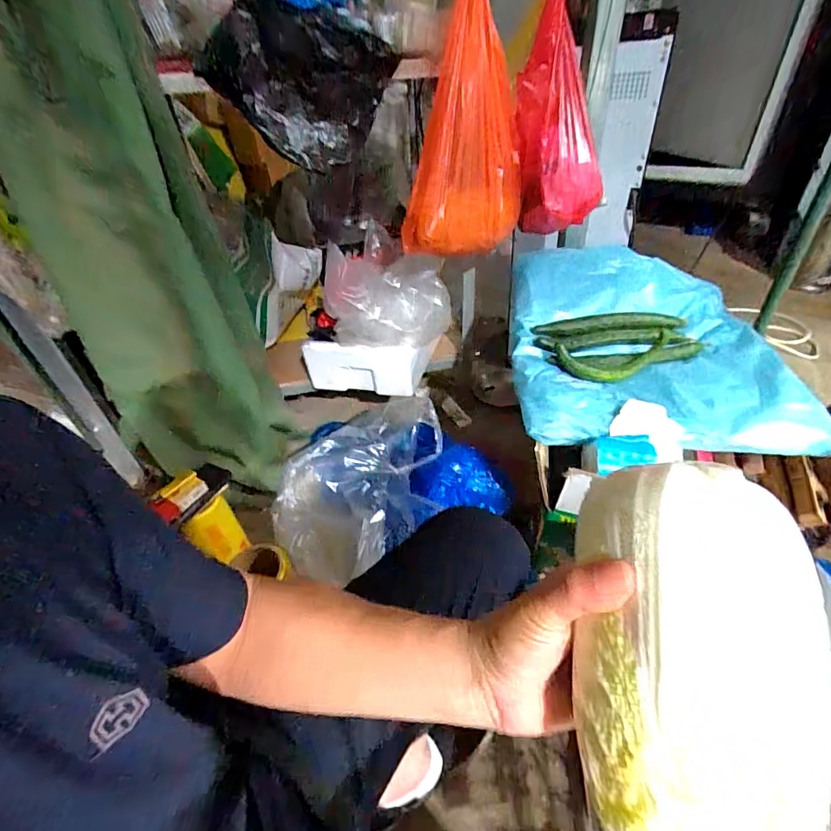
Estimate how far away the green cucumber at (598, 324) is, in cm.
85.9
